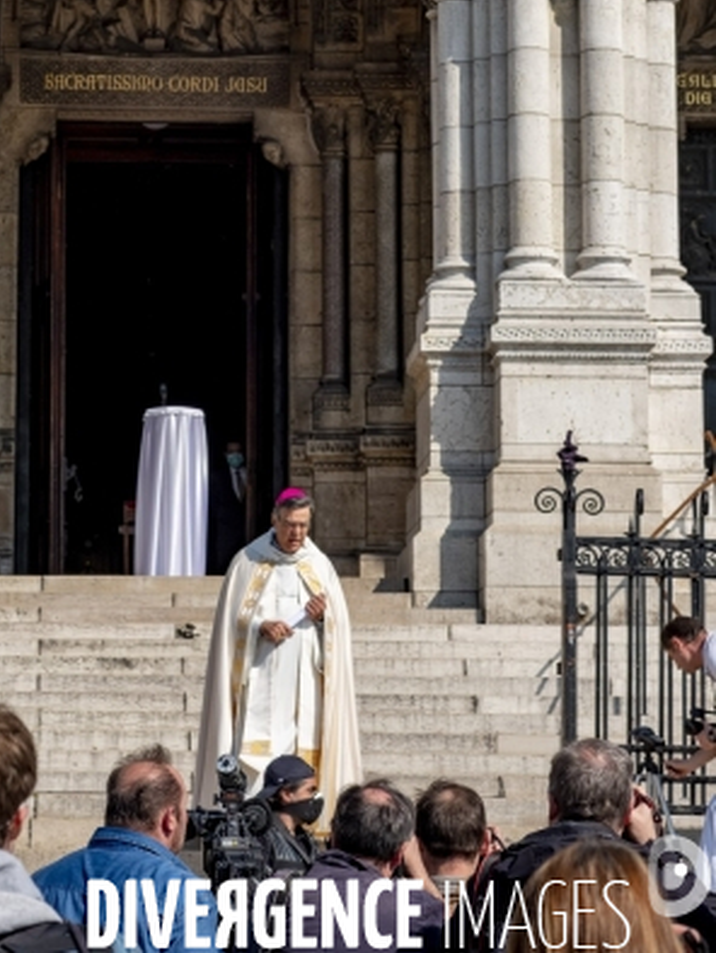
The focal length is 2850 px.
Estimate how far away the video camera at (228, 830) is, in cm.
828.9
